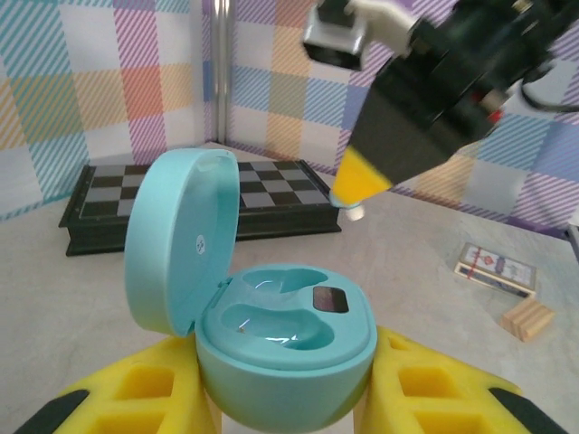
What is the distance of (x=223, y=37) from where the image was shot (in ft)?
2.471

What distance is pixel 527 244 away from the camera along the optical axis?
0.539 m

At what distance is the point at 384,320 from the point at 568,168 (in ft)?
1.534

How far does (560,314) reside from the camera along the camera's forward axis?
40.6cm

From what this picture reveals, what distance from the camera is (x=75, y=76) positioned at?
526mm

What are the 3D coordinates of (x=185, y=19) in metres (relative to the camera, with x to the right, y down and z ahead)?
(-0.193, -0.386, 0.683)

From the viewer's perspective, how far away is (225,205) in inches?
4.07

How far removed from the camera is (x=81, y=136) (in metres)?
0.561

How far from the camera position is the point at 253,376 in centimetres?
6.0

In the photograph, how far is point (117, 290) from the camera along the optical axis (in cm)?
37.2

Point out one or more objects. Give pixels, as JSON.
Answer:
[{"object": "light-blue oval plastic charging case", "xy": [280, 339]}]

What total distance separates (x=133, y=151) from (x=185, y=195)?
65.0cm

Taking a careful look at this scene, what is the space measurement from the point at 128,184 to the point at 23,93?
0.180m

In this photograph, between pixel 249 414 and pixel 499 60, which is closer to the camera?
pixel 249 414

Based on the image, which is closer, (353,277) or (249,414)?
(249,414)

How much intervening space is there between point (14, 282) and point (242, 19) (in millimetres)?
648

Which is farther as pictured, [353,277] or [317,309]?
[353,277]

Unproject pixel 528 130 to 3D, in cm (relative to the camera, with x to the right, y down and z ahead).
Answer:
(41.1, -14.8, 59.2)
